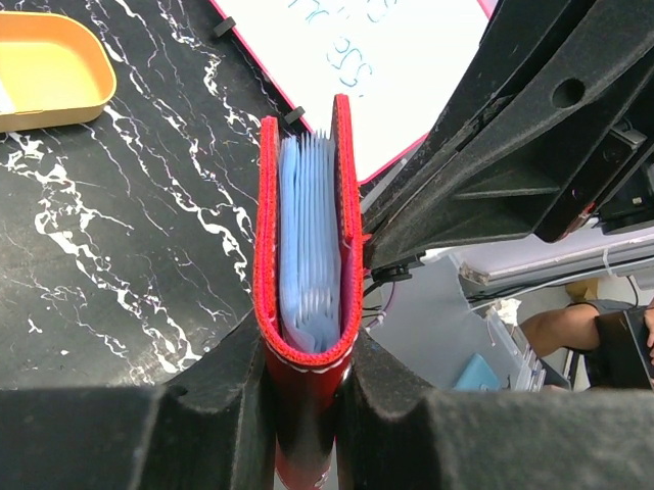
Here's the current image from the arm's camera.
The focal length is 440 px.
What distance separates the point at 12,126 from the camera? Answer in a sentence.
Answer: The range from the camera to the point at 12,126 is 15.6 in.
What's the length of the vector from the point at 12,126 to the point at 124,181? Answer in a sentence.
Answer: The point at 124,181 lies at a distance from the point at 12,126 of about 4.4 in.
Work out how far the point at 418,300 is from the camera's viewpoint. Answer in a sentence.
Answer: The range from the camera to the point at 418,300 is 30.0 in.
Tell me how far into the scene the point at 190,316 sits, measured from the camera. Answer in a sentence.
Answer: The camera sees the point at 190,316 at a depth of 19.0 in.
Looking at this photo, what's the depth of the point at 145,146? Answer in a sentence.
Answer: The z-distance from the camera to the point at 145,146 is 19.7 in.
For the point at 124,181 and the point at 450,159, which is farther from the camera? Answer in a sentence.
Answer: Comparing the point at 124,181 with the point at 450,159, the object at greater depth is the point at 124,181.
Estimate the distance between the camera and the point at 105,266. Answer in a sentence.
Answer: The point at 105,266 lies at roughly 17.2 in from the camera.
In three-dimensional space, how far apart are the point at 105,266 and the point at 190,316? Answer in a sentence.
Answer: Between the point at 105,266 and the point at 190,316, the distance is 4.1 in.
